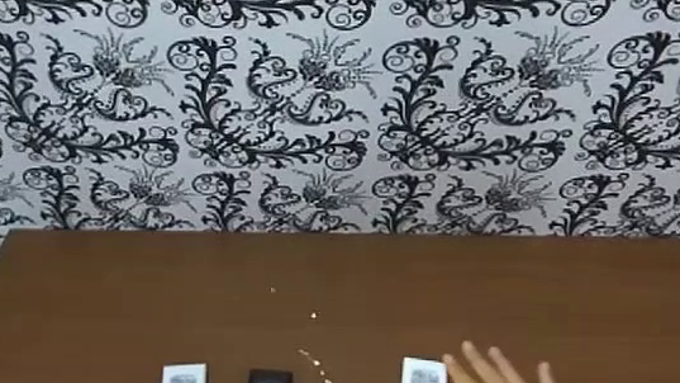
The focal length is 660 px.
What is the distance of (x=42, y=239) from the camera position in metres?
0.92

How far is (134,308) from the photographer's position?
829 mm

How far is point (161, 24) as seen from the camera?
2.321 ft

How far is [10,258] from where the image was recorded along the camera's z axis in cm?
89.6

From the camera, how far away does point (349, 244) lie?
3.018 ft

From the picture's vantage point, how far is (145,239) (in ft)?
3.04

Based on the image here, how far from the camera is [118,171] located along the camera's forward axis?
861 mm
